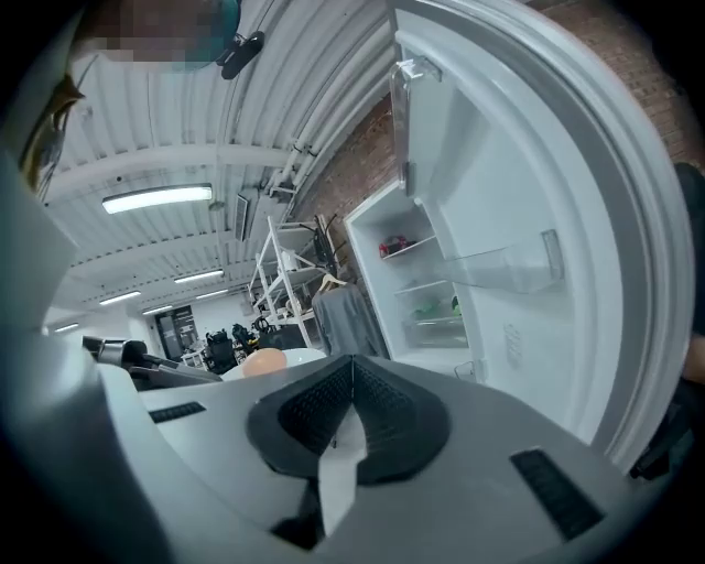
> what is distance of the point at (332,123) to the camera
111.1 cm
> what is distance of the point at (357,140) to the camera
128.3 cm
> what is distance of the point at (422,214) to the camera
93.9 cm
> what is distance of the point at (264,183) to the camera
195.8 cm
